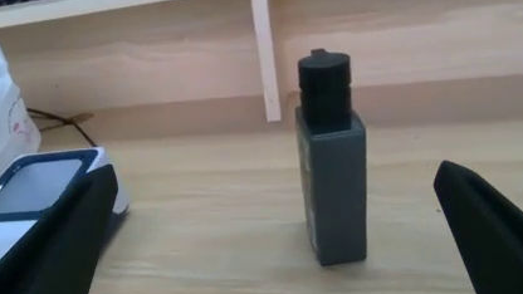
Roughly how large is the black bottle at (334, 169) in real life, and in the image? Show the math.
Physical size ≈ 13.9 cm
Opposite edges: (324, 51), (342, 263)
Size in pixels = √((342 − 324)² + (263 − 51)²) = 213 px
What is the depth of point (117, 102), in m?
0.663
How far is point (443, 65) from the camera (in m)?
0.510
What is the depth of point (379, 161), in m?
0.387
